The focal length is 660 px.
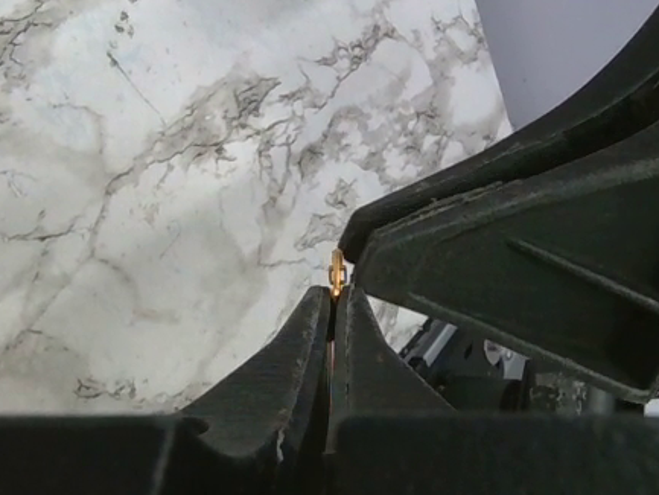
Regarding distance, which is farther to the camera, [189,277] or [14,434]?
[189,277]

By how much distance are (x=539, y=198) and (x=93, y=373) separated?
0.734ft

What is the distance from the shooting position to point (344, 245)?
0.16m

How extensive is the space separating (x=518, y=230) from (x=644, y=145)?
0.110ft

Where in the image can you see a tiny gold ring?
[338,271]

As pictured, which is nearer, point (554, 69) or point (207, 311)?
point (207, 311)

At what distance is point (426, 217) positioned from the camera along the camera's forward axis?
0.485 feet

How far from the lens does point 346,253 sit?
0.16m

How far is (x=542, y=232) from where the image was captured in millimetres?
148

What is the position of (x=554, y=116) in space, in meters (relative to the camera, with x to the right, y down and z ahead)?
(0.059, -0.034, 0.167)

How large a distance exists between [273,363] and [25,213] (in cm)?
21.5

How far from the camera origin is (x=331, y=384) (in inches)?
3.64

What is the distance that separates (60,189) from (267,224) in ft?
0.40

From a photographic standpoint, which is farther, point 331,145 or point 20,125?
point 331,145

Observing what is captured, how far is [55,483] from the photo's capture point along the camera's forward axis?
0.03 m

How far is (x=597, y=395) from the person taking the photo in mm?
404

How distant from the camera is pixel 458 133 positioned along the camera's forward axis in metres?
0.56

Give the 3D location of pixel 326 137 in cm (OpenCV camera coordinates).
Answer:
(-0.1, -7.1, 42.5)
